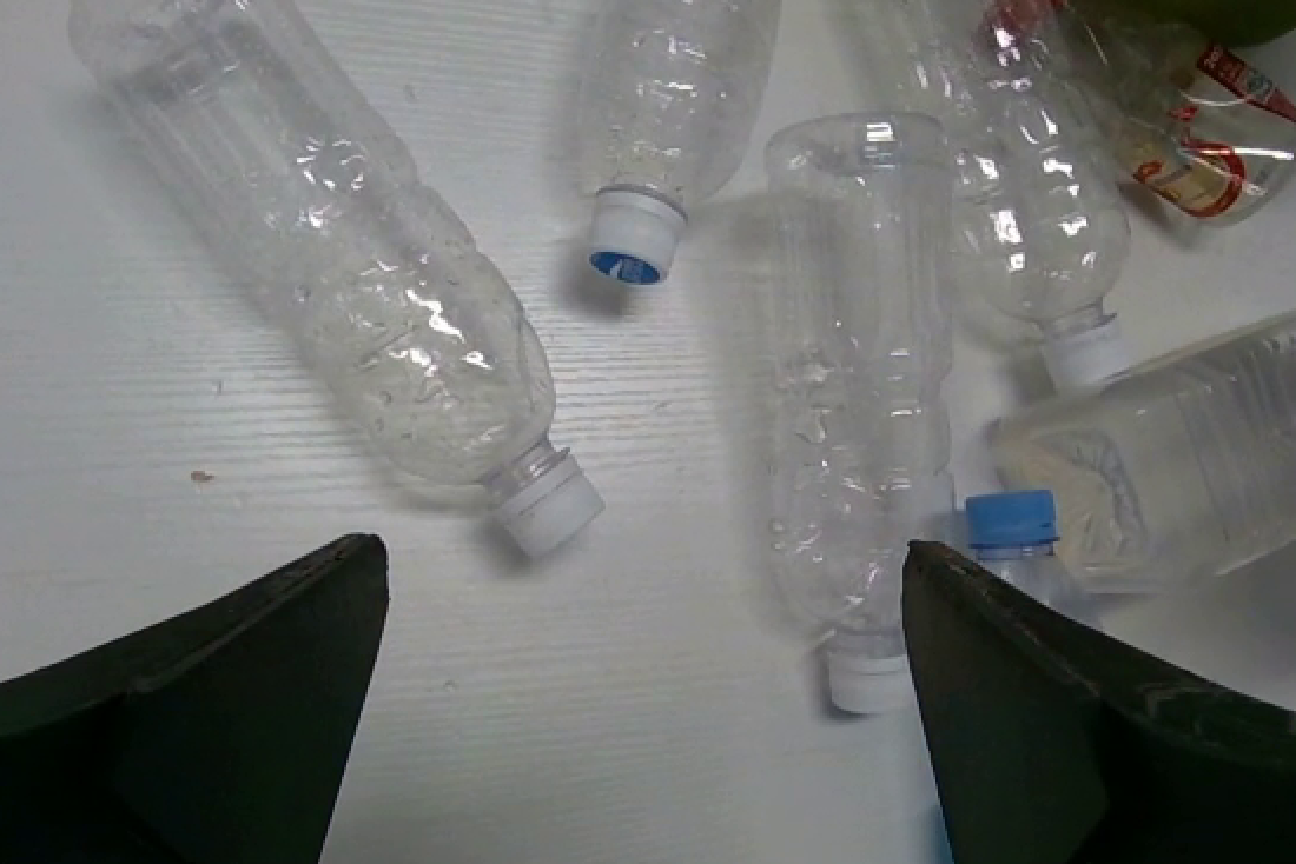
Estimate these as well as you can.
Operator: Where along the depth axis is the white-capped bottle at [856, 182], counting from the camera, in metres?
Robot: 0.308 m
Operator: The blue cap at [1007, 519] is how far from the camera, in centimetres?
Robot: 34.0 cm
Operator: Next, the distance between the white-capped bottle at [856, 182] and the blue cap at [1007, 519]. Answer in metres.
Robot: 0.134 m
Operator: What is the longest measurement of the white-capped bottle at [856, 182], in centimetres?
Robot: 20.6 cm
